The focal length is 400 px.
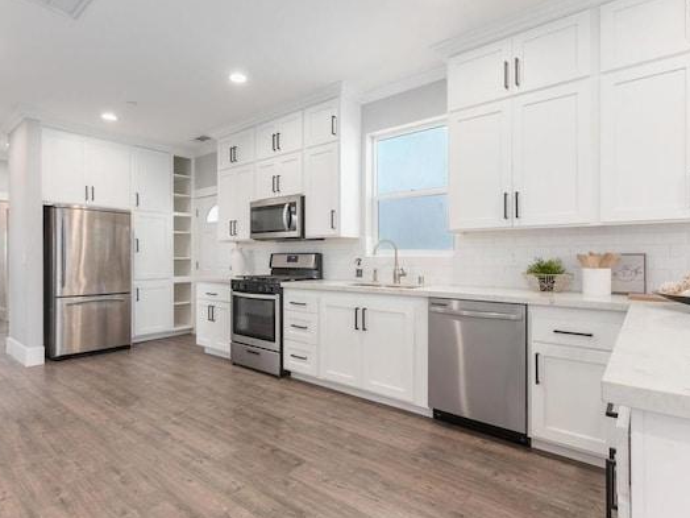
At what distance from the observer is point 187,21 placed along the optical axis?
265 cm

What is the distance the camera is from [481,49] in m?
2.93

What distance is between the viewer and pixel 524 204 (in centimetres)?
278

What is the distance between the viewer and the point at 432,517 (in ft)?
6.12

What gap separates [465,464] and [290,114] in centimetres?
352

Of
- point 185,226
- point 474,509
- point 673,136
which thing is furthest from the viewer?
point 185,226

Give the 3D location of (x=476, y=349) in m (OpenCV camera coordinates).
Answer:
(0.84, 0.58, 2.67)

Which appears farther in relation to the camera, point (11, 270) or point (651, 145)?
point (11, 270)

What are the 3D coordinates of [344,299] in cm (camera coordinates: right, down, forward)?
(-2, 34, 341)

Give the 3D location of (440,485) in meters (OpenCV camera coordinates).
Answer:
(0.48, 1.16, 2.12)

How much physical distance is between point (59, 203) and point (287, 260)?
9.30 feet

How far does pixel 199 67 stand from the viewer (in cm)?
333

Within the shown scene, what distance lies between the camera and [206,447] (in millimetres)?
2456

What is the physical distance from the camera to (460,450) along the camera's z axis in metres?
2.51

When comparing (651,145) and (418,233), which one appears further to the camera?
(418,233)

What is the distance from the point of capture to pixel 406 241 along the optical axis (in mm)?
3821

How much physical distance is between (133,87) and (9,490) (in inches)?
130

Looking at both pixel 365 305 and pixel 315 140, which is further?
pixel 315 140

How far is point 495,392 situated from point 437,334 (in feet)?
1.62

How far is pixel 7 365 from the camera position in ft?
13.7

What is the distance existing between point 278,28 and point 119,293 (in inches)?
151

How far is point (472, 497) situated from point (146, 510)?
156 centimetres

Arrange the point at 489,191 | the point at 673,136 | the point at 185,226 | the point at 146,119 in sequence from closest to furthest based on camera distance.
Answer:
the point at 673,136 < the point at 489,191 < the point at 146,119 < the point at 185,226
